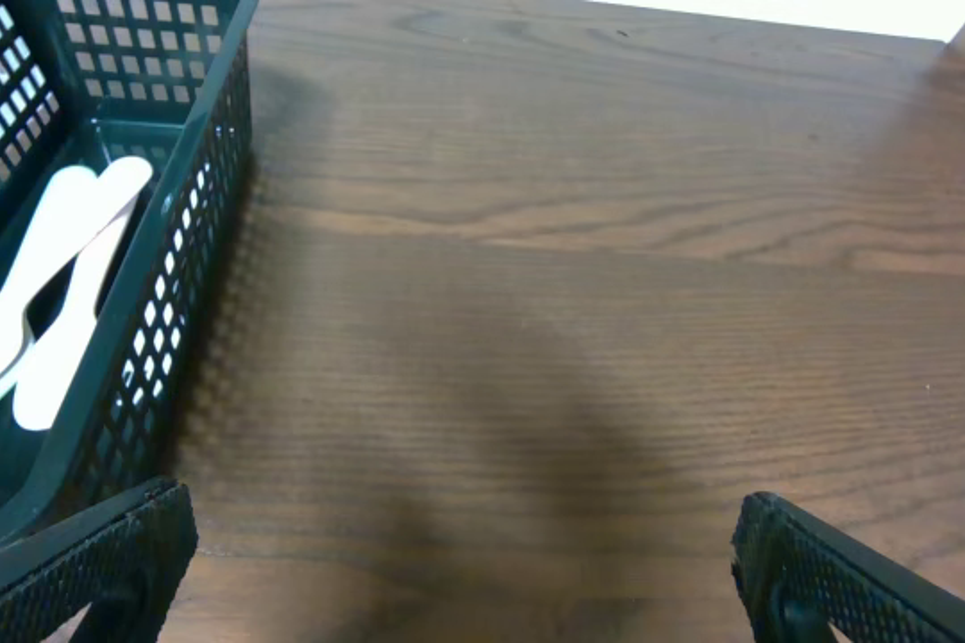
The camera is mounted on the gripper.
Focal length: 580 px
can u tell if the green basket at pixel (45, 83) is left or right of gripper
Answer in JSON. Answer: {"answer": "left"}
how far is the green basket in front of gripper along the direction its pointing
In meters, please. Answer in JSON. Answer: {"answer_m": 0.258}
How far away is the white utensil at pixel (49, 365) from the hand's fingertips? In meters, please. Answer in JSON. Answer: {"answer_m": 0.205}
